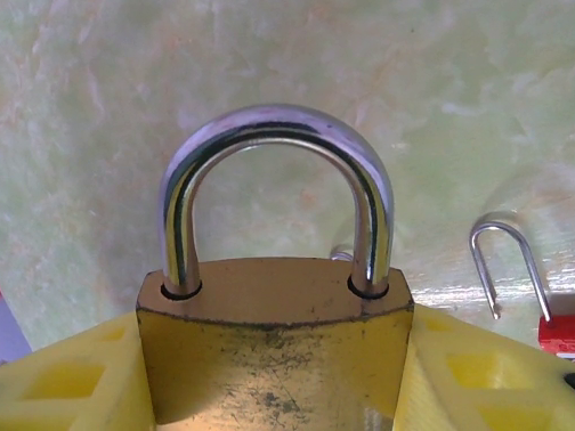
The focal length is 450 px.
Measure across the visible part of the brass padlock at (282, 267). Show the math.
Physical size: about 4.0 cm
Edges: (165, 266), (388, 268)
Size in pixels = sqrt((388 - 165)^2 + (268 - 266)^2) = 223 px
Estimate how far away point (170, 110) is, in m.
0.333
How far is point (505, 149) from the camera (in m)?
0.219
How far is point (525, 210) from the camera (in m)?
0.223
